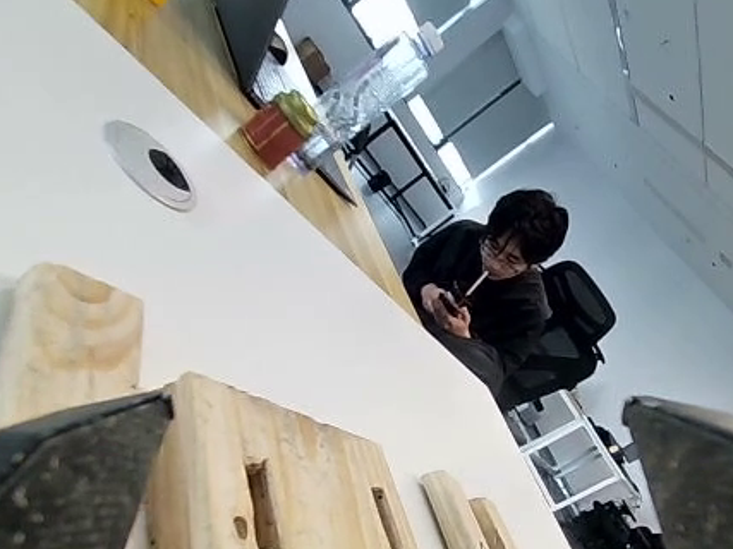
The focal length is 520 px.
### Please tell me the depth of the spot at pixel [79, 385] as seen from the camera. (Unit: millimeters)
Around 162 mm.

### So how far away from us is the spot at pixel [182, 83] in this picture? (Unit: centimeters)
Roughly 55.0 cm.

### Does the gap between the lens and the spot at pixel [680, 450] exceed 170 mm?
No

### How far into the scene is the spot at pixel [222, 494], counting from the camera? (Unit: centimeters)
Roughly 17.2 cm.

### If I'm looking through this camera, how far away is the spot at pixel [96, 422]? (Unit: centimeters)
It's 6.9 cm away.

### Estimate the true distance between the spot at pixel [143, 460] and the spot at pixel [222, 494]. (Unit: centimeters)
Approximately 10.2 cm.

